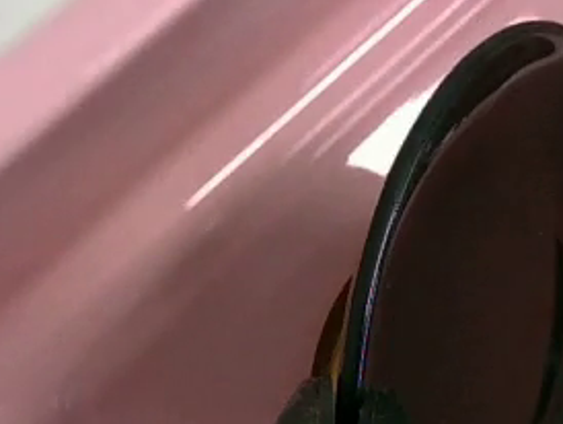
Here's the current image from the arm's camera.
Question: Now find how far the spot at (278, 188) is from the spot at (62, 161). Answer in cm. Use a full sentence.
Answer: Taking depth into account, the spot at (62, 161) and the spot at (278, 188) are 12.1 cm apart.

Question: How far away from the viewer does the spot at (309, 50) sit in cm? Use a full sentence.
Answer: The camera is separated from the spot at (309, 50) by 31.5 cm.

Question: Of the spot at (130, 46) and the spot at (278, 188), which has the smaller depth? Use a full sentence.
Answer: Of the spot at (130, 46) and the spot at (278, 188), the lower depth value goes to the spot at (130, 46).

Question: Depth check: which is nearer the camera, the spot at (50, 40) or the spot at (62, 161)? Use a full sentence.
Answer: Between the spot at (50, 40) and the spot at (62, 161), the one that comes first in depth is the spot at (50, 40).

